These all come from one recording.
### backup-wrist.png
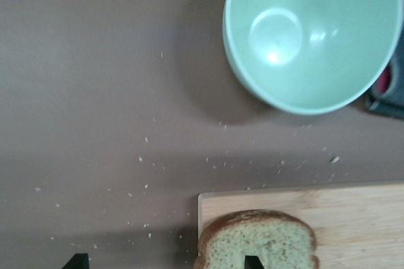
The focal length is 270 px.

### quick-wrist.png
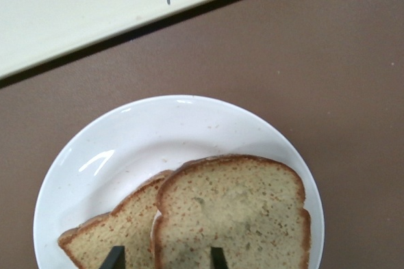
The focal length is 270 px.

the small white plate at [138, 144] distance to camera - 21cm
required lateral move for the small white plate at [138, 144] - left
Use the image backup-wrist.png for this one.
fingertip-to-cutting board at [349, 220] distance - 18cm
